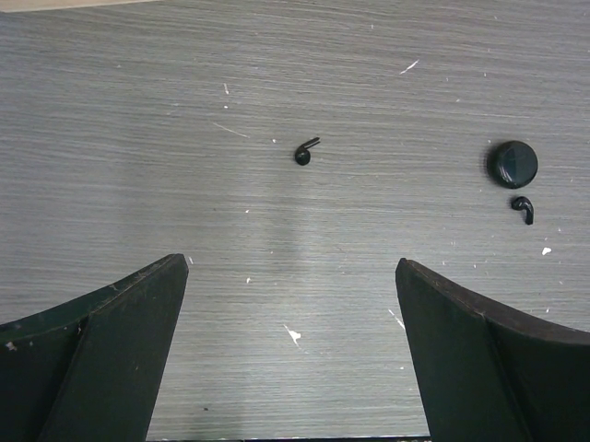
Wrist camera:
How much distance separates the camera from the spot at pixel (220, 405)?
33.7 cm
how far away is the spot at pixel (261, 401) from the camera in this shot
34.1 cm
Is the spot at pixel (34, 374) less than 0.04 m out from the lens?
No
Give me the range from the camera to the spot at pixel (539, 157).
38.1 cm
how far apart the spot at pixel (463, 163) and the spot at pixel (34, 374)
38.7 cm
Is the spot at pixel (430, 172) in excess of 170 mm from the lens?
Yes
